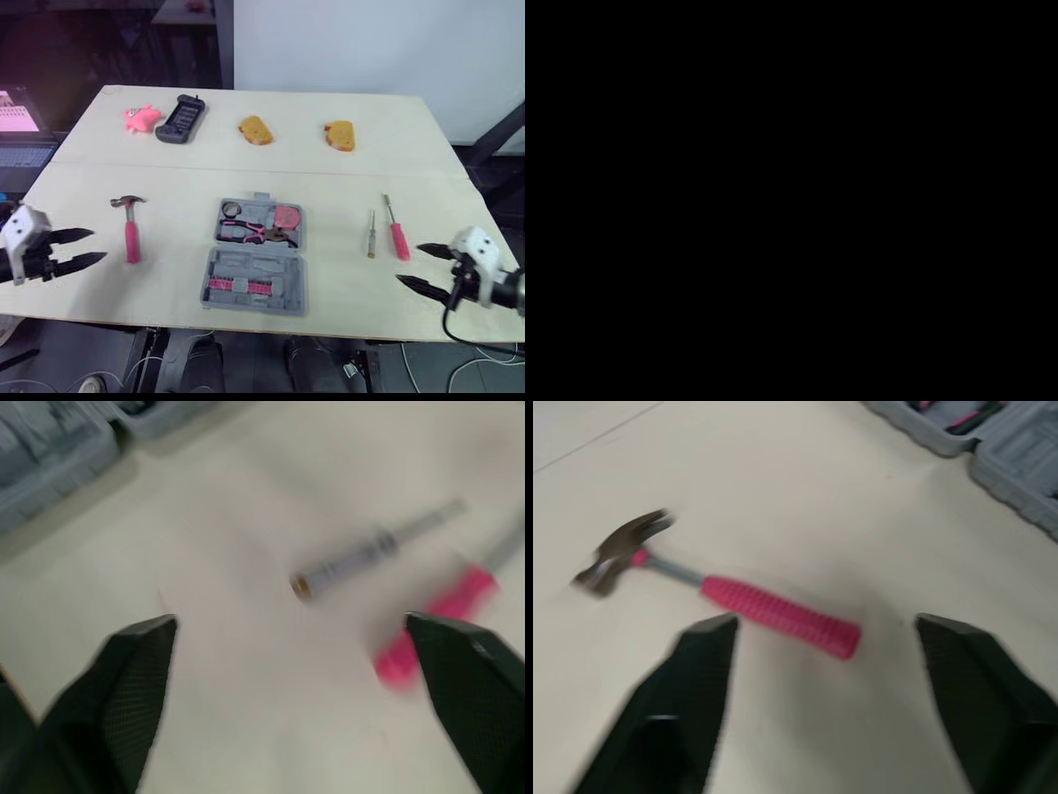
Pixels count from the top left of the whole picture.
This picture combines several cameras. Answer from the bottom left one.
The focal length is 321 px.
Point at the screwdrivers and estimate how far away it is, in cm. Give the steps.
Location: (368, 553)
Edge pixels: (372, 535), (384, 558)
Apparent size = sqrt((384 - 372)**2 + (558 - 535)**2) = 26 px
Actual size ~ 1.7 cm
Depth = focal length * actual size / apparent size = 321 * 1.7 / 26 = 21.0 cm
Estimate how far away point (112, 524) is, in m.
0.206
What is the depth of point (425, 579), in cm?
19.6
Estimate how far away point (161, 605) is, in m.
0.188
